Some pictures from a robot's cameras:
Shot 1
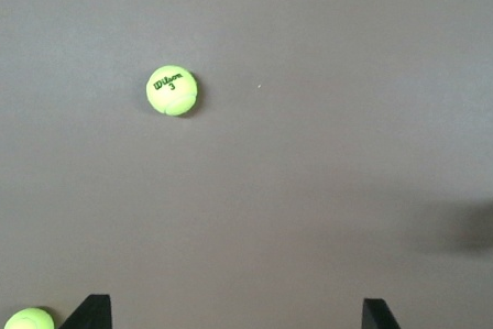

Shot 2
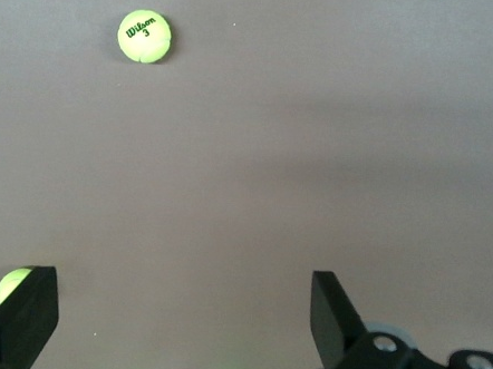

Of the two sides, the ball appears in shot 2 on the left.
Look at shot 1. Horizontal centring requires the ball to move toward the right.
